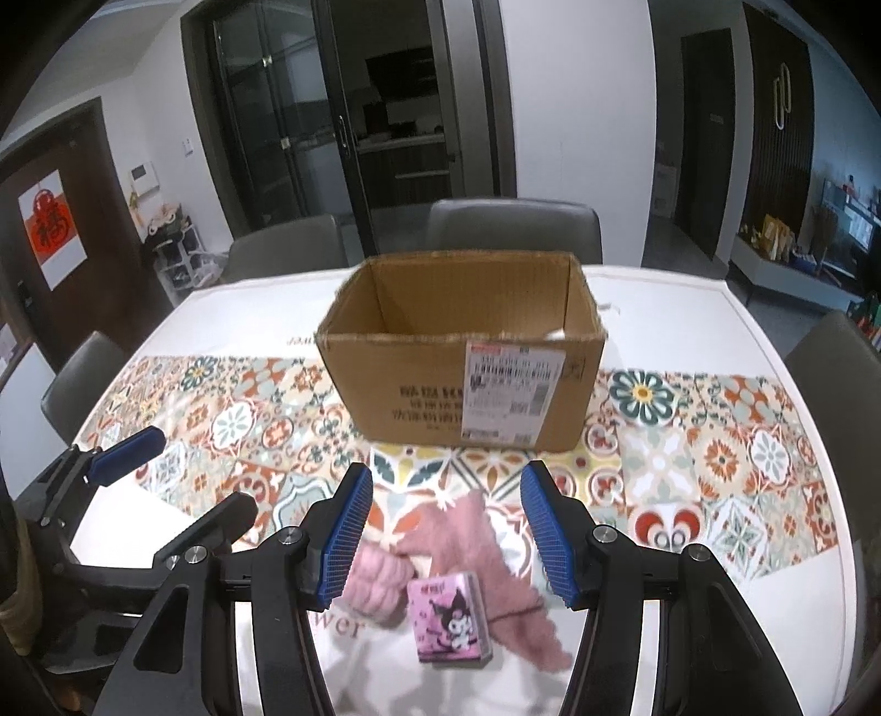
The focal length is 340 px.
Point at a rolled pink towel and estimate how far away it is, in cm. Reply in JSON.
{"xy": [375, 578], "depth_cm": 21.2}
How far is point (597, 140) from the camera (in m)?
0.98
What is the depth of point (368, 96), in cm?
257.1
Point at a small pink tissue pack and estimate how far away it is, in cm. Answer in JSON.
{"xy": [449, 616], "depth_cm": 19.9}
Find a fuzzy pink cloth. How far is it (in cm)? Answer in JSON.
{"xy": [484, 545], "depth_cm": 26.0}
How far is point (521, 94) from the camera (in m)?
0.91
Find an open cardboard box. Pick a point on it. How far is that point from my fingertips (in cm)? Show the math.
Where the fingertips would meet: at (448, 473), depth ≈ 12.9 cm
Open cardboard box: at (462, 363), depth ≈ 25.7 cm
Ahead = object depth − fingertip depth = 25.7 − 12.9 = 12.8 cm
Right of the fingertips ≈ 1.2 cm
Down from the fingertips ≈ -4.9 cm
Total distance = √(ahead² + right² + down²) = √(12.8² + 1.2² + (-4.9)²) = 13.8 cm
